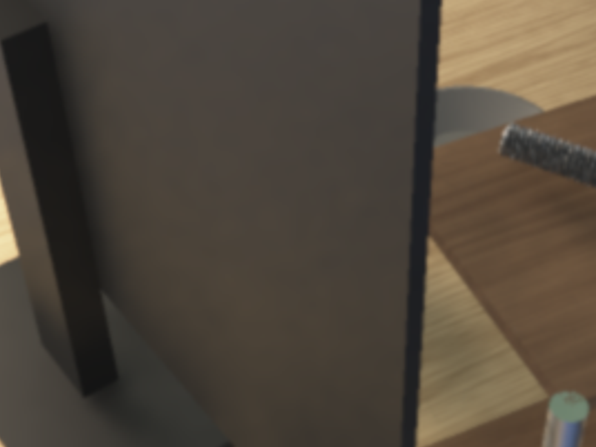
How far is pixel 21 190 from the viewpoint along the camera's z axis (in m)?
0.695

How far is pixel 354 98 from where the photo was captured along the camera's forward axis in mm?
404

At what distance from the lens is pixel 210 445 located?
76.6cm

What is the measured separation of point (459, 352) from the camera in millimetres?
824

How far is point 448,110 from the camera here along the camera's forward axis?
3.203 feet

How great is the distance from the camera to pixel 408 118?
0.382 meters
